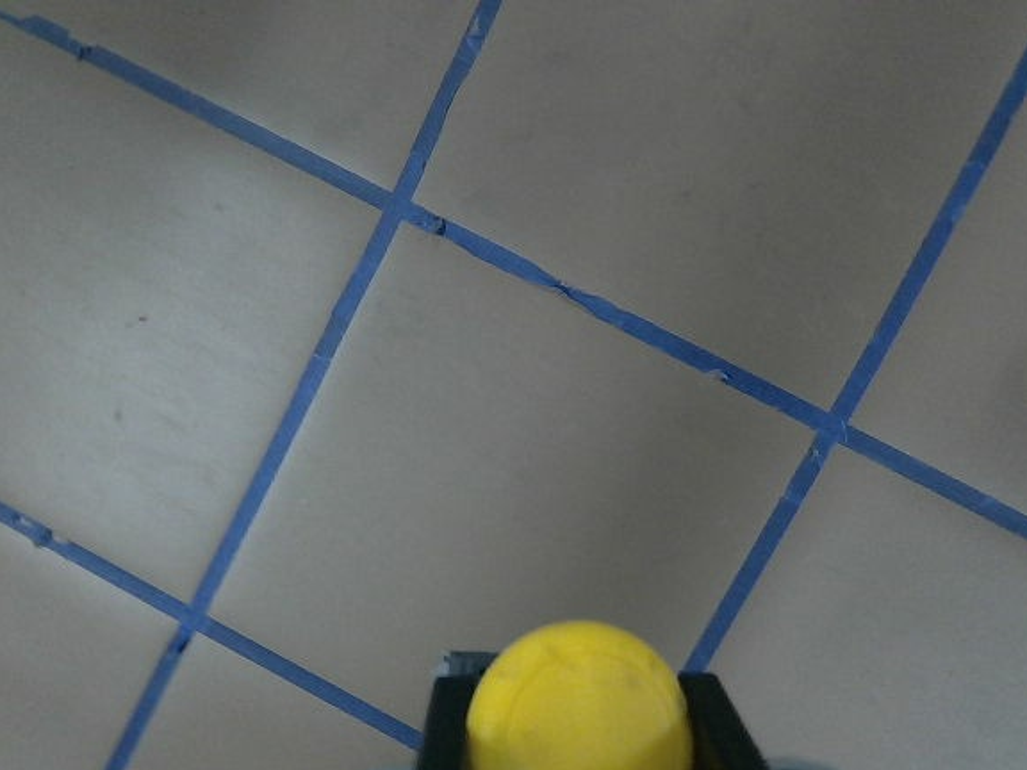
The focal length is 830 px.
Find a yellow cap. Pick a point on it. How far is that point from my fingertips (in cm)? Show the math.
Where the fingertips would meet: pixel (574, 726), depth ≈ 16.0 cm
Yellow cap: pixel (578, 738), depth ≈ 13.4 cm
Ahead = object depth - fingertip depth = 13.4 - 16.0 = -2.6 cm
Right of the fingertips ≈ -0.1 cm
Down from the fingertips ≈ -0.8 cm
Straight-line distance = √(ahead² + right² + down²) = √((-2.6)² + (-0.1)² + (-0.8)²) = 2.7 cm
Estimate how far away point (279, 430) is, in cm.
42.7
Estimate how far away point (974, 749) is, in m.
0.41
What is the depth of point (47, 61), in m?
0.42
